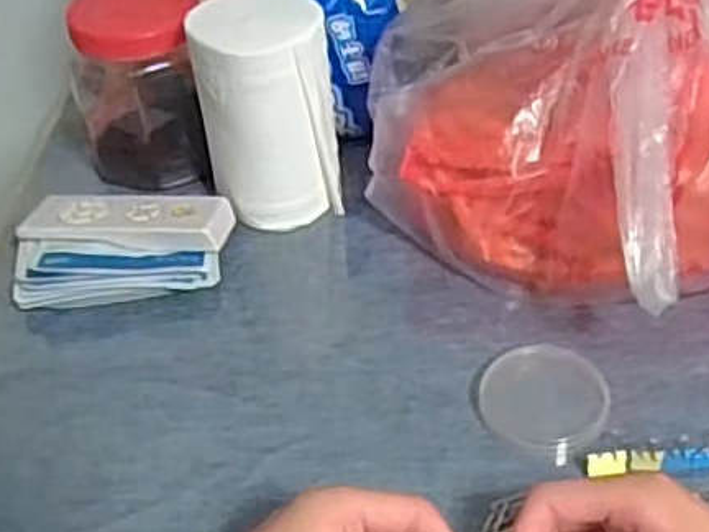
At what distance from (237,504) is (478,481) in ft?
0.404

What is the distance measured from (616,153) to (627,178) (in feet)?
0.057

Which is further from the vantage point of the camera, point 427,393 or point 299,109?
point 299,109

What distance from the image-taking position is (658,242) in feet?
1.632

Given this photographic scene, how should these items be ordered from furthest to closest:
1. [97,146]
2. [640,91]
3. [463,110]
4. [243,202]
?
[97,146] → [243,202] → [463,110] → [640,91]

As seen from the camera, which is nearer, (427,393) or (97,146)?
(427,393)

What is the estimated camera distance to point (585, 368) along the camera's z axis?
1.734 feet

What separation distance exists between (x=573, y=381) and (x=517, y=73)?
0.188 meters

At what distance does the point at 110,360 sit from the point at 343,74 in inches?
10.30

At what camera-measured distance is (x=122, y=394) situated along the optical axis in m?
0.546

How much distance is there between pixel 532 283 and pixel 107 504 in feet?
0.900

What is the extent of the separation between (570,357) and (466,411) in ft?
0.221

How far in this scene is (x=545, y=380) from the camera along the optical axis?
1.722 feet

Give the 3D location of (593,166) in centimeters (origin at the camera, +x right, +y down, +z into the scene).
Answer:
(12.9, -5.4, 52.2)

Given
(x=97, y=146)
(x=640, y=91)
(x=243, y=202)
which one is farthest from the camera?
(x=97, y=146)

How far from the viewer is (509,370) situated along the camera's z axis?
0.528 m

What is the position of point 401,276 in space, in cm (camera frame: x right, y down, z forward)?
(3.0, 0.7, 61.1)

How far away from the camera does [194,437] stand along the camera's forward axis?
522 millimetres

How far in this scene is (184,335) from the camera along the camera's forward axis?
22.95 inches

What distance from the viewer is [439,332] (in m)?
0.571

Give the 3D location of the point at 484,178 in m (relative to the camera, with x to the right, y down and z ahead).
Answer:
(0.077, -0.052, 0.570)

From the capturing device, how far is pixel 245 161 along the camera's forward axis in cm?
62.7

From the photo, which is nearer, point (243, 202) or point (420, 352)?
point (420, 352)
